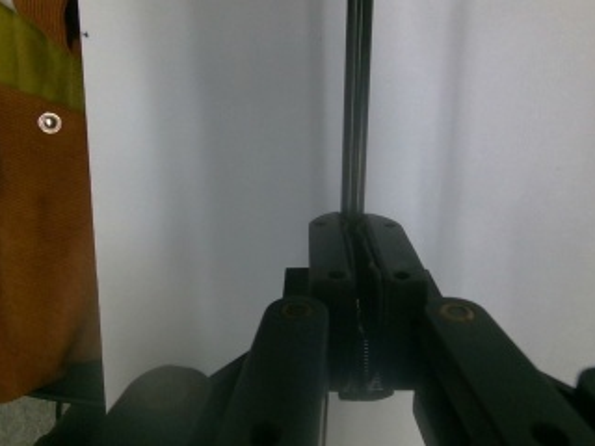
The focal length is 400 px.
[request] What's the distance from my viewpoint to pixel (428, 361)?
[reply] 0.071 m.
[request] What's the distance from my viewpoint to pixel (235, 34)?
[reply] 0.148 m.
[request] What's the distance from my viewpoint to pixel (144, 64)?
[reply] 0.155 m.
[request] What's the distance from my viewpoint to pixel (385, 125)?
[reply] 0.145 m.
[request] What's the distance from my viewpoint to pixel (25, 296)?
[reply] 0.228 m.
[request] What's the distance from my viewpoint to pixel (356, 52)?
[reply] 0.096 m.
